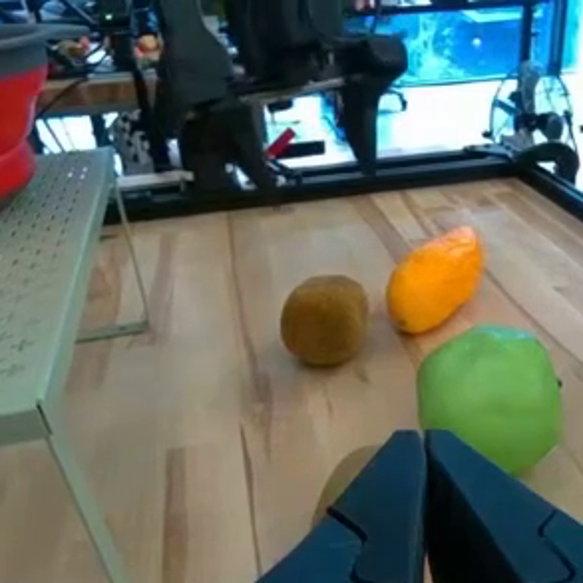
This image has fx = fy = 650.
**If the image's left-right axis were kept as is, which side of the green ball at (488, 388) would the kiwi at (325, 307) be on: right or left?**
Left

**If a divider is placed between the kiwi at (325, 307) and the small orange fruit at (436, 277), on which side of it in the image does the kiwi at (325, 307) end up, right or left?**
Left

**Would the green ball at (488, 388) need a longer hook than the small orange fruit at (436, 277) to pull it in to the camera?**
No

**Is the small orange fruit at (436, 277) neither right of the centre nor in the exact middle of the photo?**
No

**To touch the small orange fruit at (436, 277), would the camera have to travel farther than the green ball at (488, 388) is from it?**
Yes

